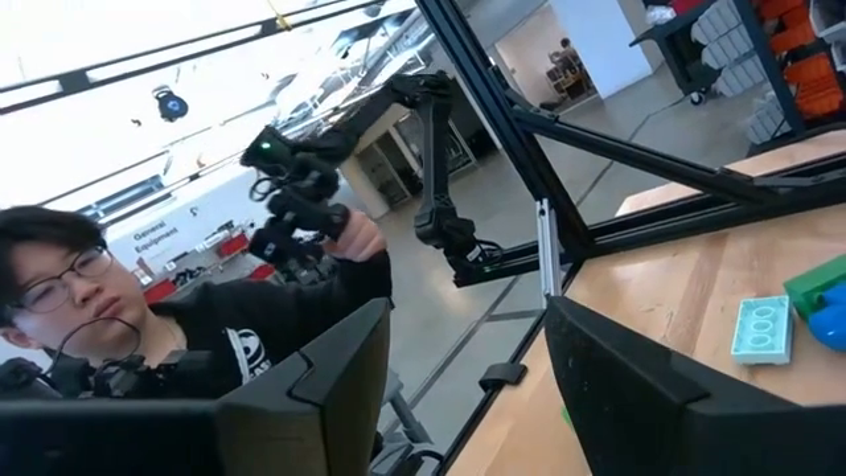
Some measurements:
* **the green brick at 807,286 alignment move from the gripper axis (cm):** right by 25.9, down by 7.9
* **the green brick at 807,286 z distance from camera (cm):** 29.7
